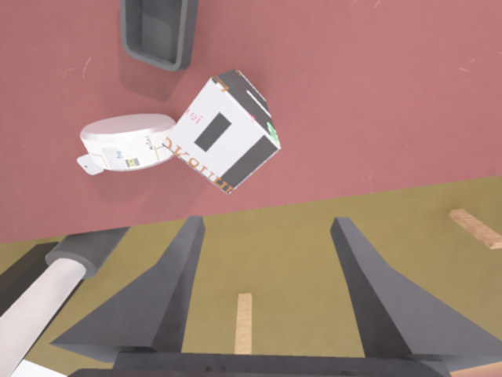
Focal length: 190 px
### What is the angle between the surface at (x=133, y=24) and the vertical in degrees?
0

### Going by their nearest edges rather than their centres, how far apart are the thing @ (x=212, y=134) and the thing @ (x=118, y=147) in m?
0.040

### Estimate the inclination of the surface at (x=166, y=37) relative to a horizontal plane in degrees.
0

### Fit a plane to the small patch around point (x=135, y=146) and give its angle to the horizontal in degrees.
29

